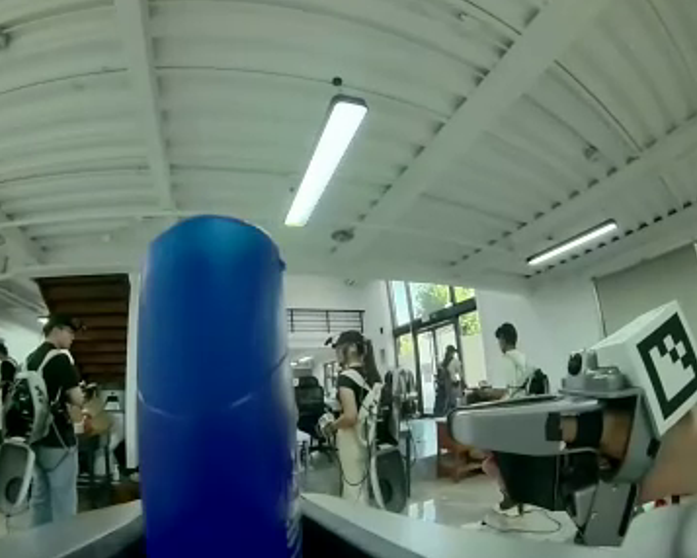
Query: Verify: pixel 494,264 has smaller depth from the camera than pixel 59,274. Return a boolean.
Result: false
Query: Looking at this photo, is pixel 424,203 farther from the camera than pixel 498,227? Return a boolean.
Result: false
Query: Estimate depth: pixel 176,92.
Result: 1.46 metres
